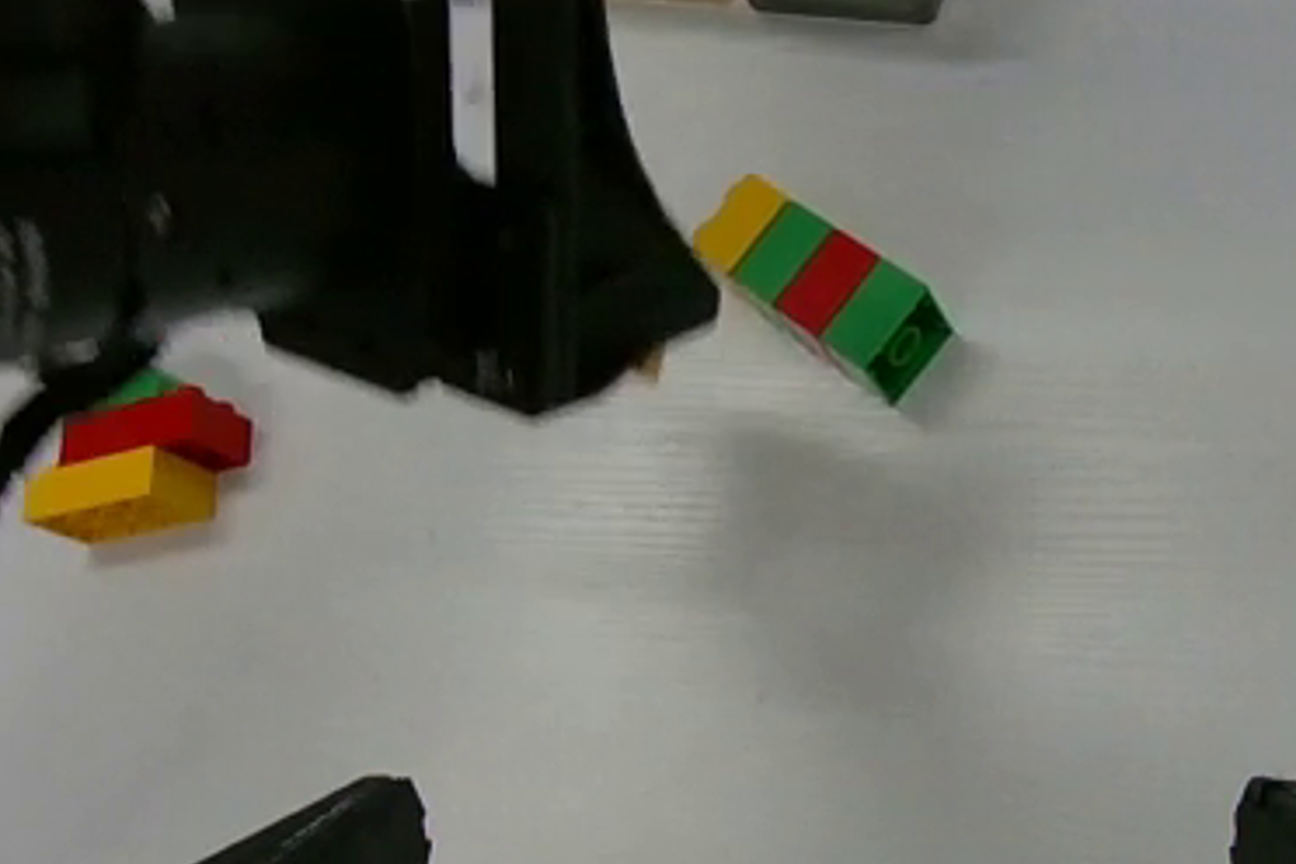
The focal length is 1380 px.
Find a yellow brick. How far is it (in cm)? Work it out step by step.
Pixel: (123, 496)
Endpoints: (26, 516), (209, 477)
Size in the image = sqrt((209 - 26)^2 + (516 - 477)^2) = 187 px
Physical size: about 6.9 cm
Distance from the camera = focal length * physical size / size in the image = 1380 * 6.9 / 187 = 50.9 cm
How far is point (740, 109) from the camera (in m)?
0.481
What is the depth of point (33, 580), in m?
0.549
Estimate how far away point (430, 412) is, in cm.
49.7
